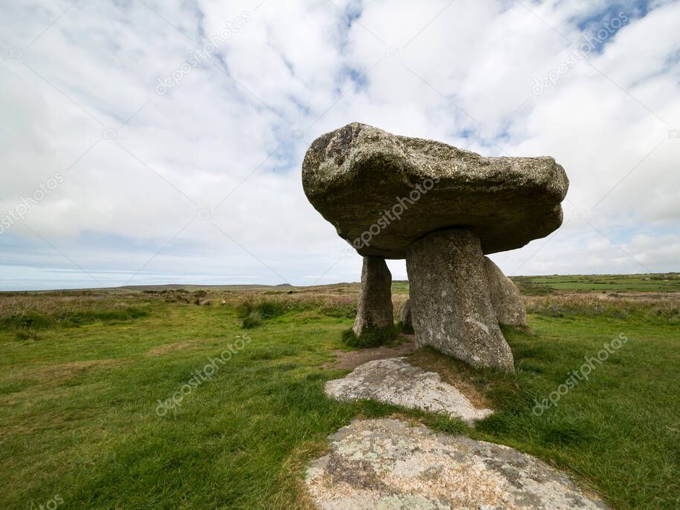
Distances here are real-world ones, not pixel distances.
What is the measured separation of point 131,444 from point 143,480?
35.9 inches

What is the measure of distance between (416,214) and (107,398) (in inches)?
283

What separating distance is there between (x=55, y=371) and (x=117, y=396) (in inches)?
159

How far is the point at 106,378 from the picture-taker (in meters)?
7.61

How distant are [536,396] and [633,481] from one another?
1.83m

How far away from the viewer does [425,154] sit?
4953 millimetres

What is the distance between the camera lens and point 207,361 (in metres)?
8.22

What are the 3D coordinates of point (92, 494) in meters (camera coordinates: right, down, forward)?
(-2.49, 2.42, 3.14)

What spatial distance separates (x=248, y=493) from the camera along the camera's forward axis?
298cm

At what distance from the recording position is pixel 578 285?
5361 cm

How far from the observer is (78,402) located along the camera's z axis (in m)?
6.00

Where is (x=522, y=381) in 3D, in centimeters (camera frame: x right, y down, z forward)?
(323, 222, 515)

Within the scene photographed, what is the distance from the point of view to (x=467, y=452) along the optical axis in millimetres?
3395

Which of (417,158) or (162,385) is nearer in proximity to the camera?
(417,158)

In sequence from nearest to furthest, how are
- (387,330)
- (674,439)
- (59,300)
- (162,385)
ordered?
1. (674,439)
2. (162,385)
3. (387,330)
4. (59,300)

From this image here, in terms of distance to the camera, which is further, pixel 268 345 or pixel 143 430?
pixel 268 345

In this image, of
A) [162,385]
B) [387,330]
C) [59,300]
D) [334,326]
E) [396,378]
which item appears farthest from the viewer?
[59,300]

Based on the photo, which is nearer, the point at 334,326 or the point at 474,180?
the point at 474,180

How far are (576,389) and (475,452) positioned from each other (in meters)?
3.19

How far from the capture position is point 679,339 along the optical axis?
10265 millimetres

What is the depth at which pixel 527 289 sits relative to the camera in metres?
42.7

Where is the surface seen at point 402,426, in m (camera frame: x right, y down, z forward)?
(0.87, 2.34, 4.05)

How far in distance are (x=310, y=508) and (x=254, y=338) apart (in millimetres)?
10070
